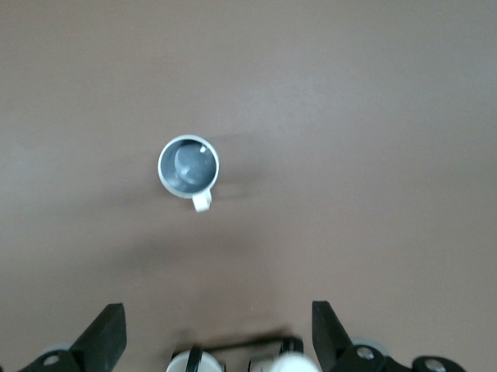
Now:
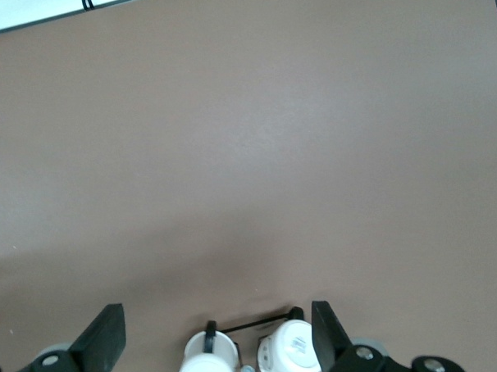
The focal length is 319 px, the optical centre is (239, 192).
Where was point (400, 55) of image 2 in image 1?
[452, 50]
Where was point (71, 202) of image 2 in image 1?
[50, 193]
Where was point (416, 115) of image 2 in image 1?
[460, 126]
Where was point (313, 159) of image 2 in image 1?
[332, 167]
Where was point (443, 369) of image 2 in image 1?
on the gripper
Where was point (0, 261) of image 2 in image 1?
out of view
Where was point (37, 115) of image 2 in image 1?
[13, 88]
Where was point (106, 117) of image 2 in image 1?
[93, 97]
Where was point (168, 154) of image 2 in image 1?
[163, 147]
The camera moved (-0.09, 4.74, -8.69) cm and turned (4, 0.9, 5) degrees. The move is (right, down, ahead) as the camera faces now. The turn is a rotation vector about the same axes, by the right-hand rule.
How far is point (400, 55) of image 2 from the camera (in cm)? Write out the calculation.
Match in image 1: (452, 50)
Lens distortion: small
With the camera's turn undone = (452, 50) rotated by (-4, -0.9, -5) degrees = (427, 60)
Shift in x = 427 − 400 = 27 px
Pixels from centre = 427 − 239 = 188 px
Depth = (focal length × move right − pixels from centre × move ahead) ÷ shift = (319 × (-0.09) − 188 × (-8.69)) ÷ 27 = (-28.71 − (-1633.72)) ÷ 27 = 1605.01 ÷ 27 = 59.4 cm
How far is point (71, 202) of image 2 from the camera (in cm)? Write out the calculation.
Match in image 1: (50, 193)
Lens distortion: small
With the camera's turn undone = (50, 193) rotated by (-4, -0.9, -5) degrees = (44, 232)
Shift in y = 232 − 202 = 30 px
Pixels from centre = 232 − 192 = 40 px
Depth = (focal length × move down − pixels from centre × move ahead) ÷ shift = (319 × 4.74 − 40 × (-8.69)) ÷ 30 = (1512.06 − (-347.6)) ÷ 30 = 1859.66 ÷ 30 = 62.0 cm
